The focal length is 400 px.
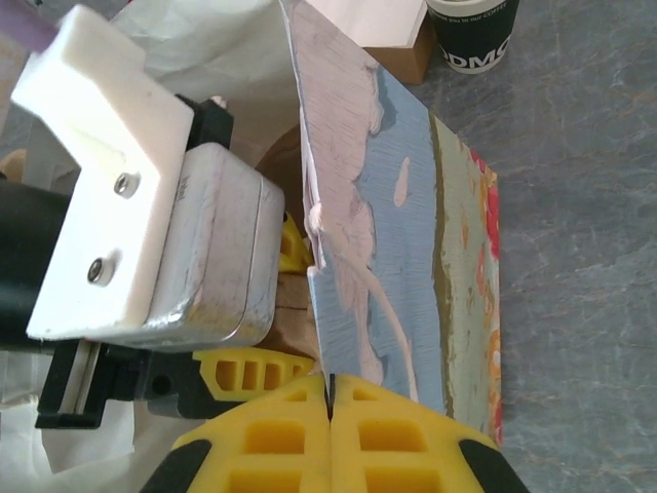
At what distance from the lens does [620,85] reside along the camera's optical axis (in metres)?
0.355

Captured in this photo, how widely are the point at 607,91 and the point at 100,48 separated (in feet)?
1.367

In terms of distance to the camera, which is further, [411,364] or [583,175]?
[583,175]

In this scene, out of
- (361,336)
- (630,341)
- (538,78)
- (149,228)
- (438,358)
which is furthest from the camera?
(538,78)

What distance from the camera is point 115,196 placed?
90mm

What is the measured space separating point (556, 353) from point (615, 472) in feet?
0.297

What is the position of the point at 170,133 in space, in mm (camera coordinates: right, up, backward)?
(-35, 24, -88)

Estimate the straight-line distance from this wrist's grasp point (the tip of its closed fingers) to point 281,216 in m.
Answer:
0.045

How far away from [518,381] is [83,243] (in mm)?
342

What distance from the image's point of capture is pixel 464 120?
0.398m

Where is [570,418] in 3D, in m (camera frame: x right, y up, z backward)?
(0.188, -0.139, -0.315)

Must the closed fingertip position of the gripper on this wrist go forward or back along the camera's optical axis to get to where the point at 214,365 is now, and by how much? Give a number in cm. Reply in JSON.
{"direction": "forward", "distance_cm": 4.8}

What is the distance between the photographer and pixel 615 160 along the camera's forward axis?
34.4 cm

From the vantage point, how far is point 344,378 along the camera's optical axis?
8.6 cm

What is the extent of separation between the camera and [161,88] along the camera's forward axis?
89 millimetres

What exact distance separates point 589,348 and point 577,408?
0.048 m

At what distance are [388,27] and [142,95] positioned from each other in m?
0.373

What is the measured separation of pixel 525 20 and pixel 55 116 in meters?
0.449

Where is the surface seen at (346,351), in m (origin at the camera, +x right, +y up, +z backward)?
(0.003, -0.026, -0.097)

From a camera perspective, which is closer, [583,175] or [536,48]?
[583,175]

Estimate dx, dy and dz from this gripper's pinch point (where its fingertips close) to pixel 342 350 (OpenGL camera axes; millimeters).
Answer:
(2, 10, -2)

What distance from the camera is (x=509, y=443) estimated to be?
32.5 cm

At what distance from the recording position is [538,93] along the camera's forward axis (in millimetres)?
378

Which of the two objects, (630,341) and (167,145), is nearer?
(167,145)

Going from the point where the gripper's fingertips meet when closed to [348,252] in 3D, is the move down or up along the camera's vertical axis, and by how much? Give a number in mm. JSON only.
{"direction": "up", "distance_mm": 33}

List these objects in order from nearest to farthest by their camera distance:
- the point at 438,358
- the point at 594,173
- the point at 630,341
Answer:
the point at 438,358 < the point at 630,341 < the point at 594,173

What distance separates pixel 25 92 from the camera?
8.0 cm
